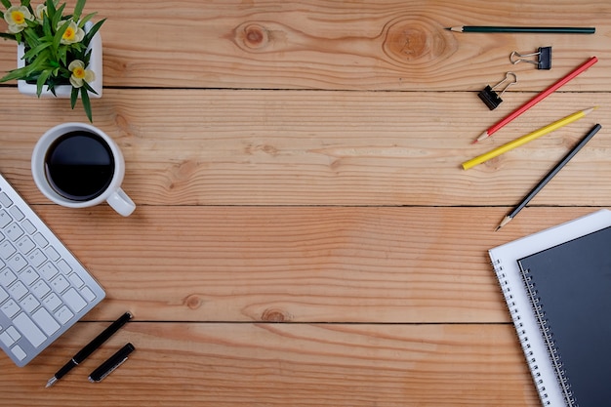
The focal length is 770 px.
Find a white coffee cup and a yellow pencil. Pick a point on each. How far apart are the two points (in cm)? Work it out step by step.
White coffee cup: at (77, 172), depth ≈ 85.5 cm
Yellow pencil: at (525, 139), depth ≈ 89.7 cm
Offset in the image plane ≈ 51.0 cm
Depth offset = 89.7 - 85.5 = 4.2 cm
Straight-line distance = sqrt(offset in the image plane^2 + depth offset^2) = sqrt(51.0^2 + 4.2^2) = 51.2 cm
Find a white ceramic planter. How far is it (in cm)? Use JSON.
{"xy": [66, 88], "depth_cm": 84.4}
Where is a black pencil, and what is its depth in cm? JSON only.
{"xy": [524, 29], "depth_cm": 90.2}
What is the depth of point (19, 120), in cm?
89.0
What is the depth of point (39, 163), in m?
0.843
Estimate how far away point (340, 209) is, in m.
0.901
